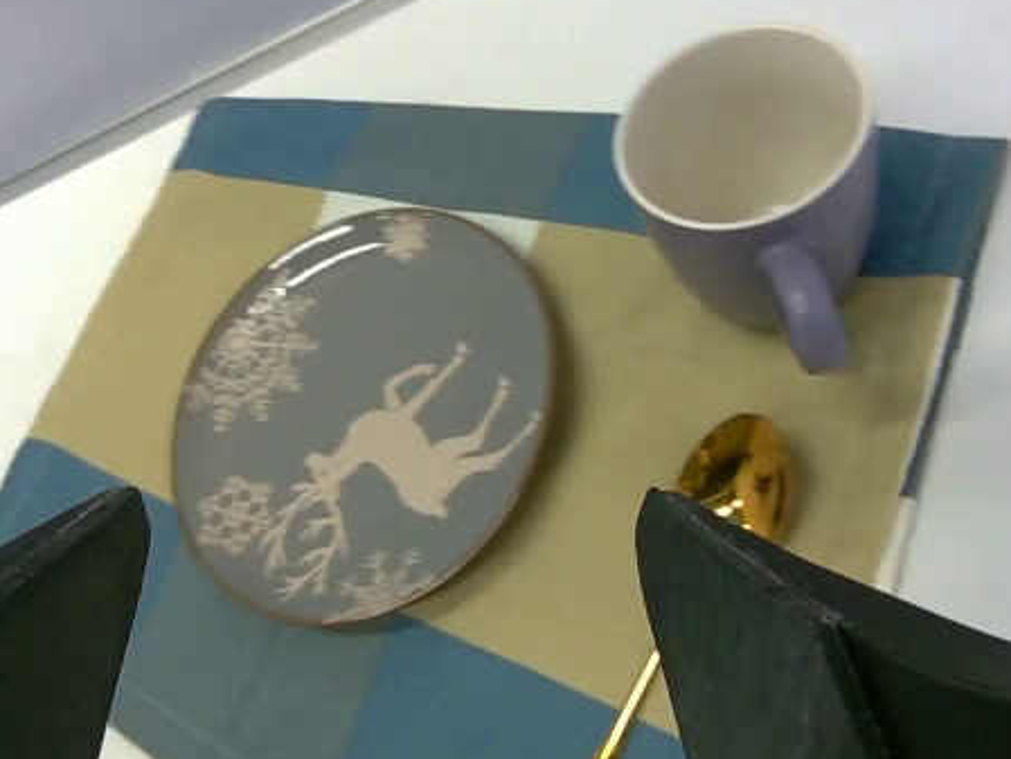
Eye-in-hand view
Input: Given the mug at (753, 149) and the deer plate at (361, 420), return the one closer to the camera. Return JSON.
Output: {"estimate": "mug"}
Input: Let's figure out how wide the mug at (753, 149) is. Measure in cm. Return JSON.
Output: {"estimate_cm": 8.7}
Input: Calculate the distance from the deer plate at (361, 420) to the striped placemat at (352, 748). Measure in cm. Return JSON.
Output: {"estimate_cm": 15.0}
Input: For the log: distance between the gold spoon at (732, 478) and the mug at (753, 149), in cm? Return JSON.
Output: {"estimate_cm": 12.4}
